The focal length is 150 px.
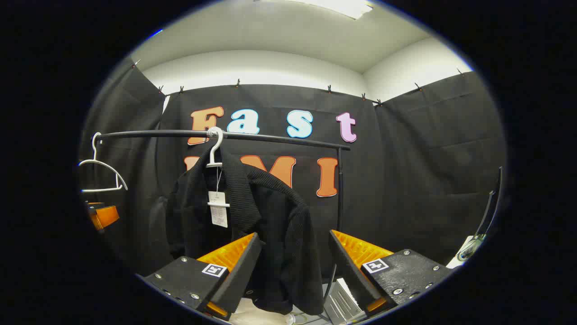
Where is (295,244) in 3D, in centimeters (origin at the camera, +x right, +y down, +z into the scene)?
(1.1, 16.4, 22.9)

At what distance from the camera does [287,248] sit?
9.10 inches

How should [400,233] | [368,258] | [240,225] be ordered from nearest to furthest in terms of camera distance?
[368,258]
[240,225]
[400,233]

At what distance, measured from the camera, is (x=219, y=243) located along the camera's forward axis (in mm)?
294

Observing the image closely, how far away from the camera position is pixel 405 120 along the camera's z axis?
99.4 centimetres

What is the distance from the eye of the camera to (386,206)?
1.121 metres

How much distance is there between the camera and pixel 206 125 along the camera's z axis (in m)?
0.990

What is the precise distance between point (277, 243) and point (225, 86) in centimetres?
141.2

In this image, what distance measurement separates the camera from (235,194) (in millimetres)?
232

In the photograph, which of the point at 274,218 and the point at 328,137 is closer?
the point at 274,218

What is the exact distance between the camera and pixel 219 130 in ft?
1.025

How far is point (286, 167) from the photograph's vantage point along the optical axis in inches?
41.43

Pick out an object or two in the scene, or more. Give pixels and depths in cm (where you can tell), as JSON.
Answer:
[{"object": "paper tag", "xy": [219, 210], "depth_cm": 29.9}, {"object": "white ceiling", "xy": [270, 31]}, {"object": "clothes rail", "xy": [270, 138], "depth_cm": 38.9}, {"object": "black garment", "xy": [252, 225], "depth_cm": 23.1}]

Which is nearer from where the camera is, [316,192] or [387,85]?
[316,192]

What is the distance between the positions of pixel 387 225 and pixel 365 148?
2.921ft

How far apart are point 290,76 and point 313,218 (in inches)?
60.84

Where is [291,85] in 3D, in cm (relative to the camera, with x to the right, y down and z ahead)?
(2.2, -89.9, 121.3)

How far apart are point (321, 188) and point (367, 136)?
0.744m
